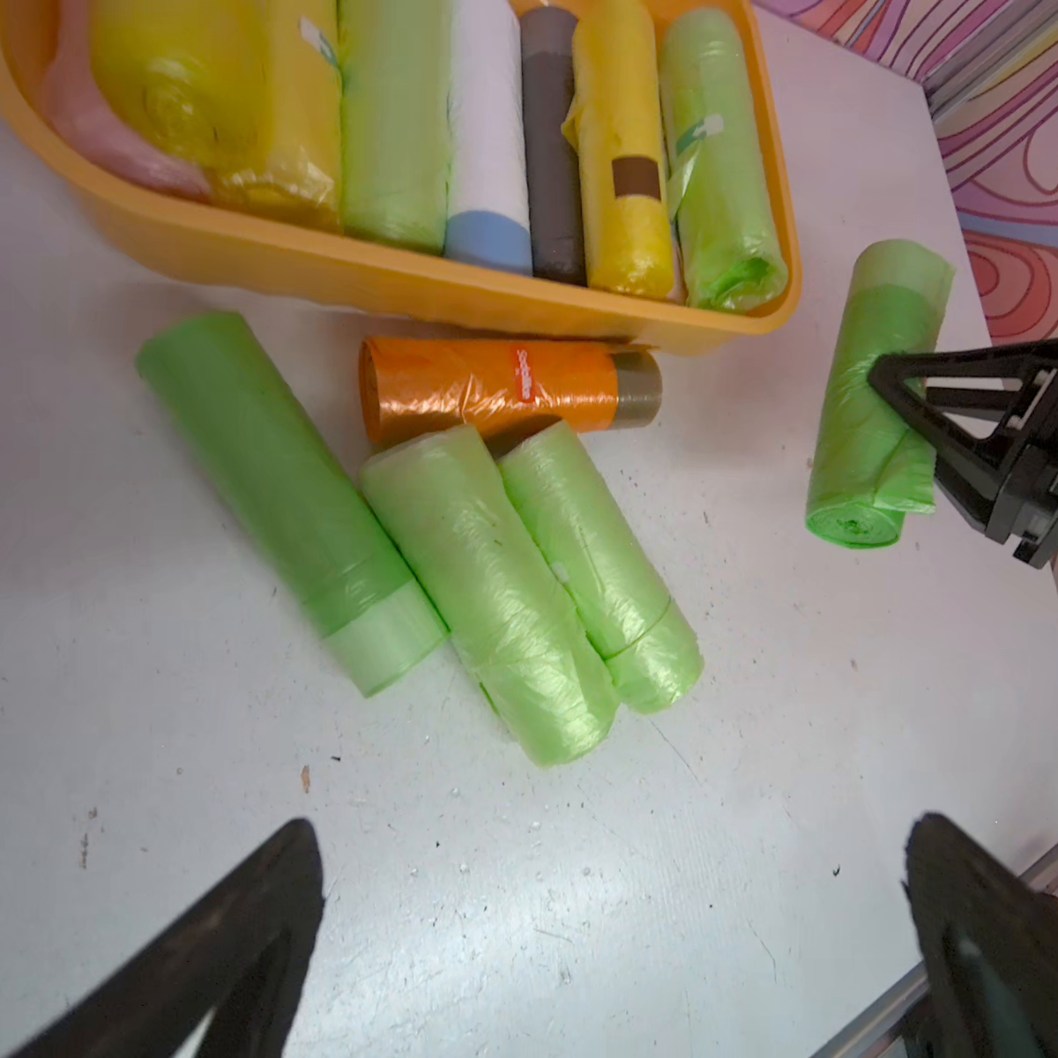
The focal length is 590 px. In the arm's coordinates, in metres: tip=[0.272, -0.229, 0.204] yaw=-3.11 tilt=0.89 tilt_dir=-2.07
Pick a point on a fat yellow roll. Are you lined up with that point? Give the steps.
Fat yellow roll: at (614, 126)
Spot straight below the gripper: (374, 756)
Offset right in the picture ≈ 0.066 m
Offset up in the picture ≈ 0.267 m
Picture right, in the arm's axes = (cos(yaw), sin(yaw)) = (cos(-3.11), sin(-3.11)) = (-1.000, -0.032)
Picture up, in the arm's axes = (-sin(yaw), cos(yaw)) = (0.032, -1.000)
Move = offset right × picture right + offset up × picture up = 0.066 × (-1.000, -0.032) + 0.267 × (0.032, -1.000) = (-0.057, -0.269) m
Target = tip + move = (0.272, -0.229) + (-0.057, -0.269) = (0.215, -0.498) m
Distance to move = √((-0.057)² + (-0.269)²) = 0.275 m
Lined up (within 0.02 m)? 0.275 ≥ 0.02, so no
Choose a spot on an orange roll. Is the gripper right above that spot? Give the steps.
Orange roll: at (495, 383)
Spot straight below the gripper: (374, 756)
Offset right in the picture ≈ 0.030 m
Offset up in the picture ≈ 0.150 m
Picture right, in the arm's axes = (cos(yaw), sin(yaw)) = (cos(-3.11), sin(-3.11)) = (-1.000, -0.032)
Picture up, in the arm's axes = (-sin(yaw), cos(yaw)) = (0.032, -1.000)
Move = offset right × picture right + offset up × picture up = 0.030 × (-1.000, -0.032) + 0.150 × (0.032, -1.000) = (-0.025, -0.151) m
Target = tip + move = (0.272, -0.229) + (-0.025, -0.151) = (0.247, -0.380) m
Distance to move = √((-0.025)² + (-0.151)²) = 0.153 m
Lined up (within 0.02 m)? 0.153 ≥ 0.02, so no
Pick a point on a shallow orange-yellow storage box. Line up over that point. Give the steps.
Shallow orange-yellow storage box: at (202, 244)
Spot straight below the gripper: (374, 756)
Offset right in the picture ≈ -0.083 m
Offset up in the picture ≈ 0.164 m
Picture right, in the arm's axes = (cos(yaw), sin(yaw)) = (cos(-3.11), sin(-3.11)) = (-1.000, -0.032)
Picture up, in the arm's axes = (-sin(yaw), cos(yaw)) = (0.032, -1.000)
Move = offset right × picture right + offset up × picture up = -0.083 × (-1.000, -0.032) + 0.164 × (0.032, -1.000) = (0.088, -0.161) m
Target = tip + move = (0.272, -0.229) + (0.088, -0.161) = (0.360, -0.390) m
Distance to move = √(0.088² + (-0.161)²) = 0.183 m
Lined up to begin with (within 0.02 m)? 0.183 ≥ 0.02, so no
